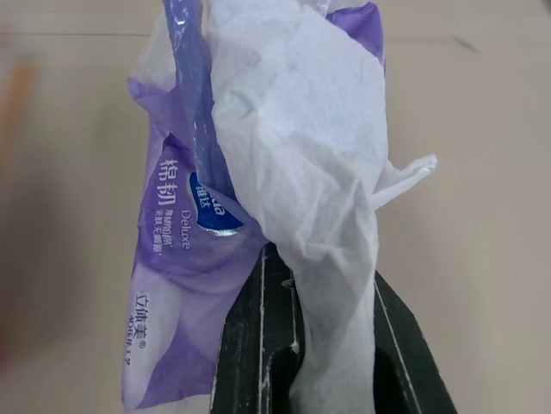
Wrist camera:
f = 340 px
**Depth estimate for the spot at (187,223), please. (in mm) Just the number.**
110

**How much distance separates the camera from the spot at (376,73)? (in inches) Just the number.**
3.5

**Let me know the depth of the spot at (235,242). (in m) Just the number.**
0.106

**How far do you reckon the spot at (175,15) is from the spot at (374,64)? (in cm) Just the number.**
5.2

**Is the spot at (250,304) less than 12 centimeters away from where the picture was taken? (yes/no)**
yes

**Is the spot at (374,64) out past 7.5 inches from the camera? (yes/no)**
no

